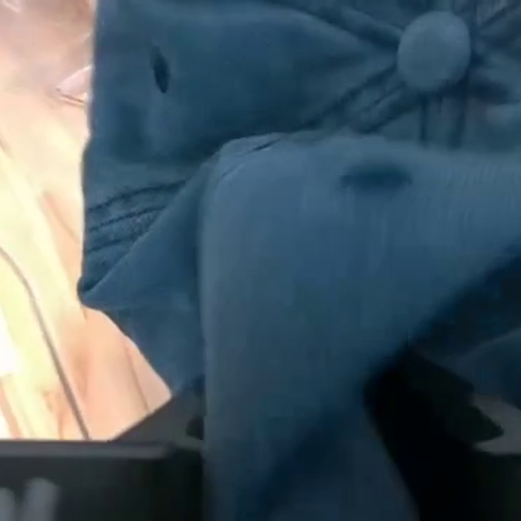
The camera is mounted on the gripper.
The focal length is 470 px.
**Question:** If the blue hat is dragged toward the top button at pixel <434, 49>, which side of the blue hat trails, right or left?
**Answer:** left

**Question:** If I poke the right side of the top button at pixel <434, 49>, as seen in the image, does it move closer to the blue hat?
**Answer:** yes

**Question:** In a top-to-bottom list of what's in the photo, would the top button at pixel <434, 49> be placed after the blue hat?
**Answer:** no

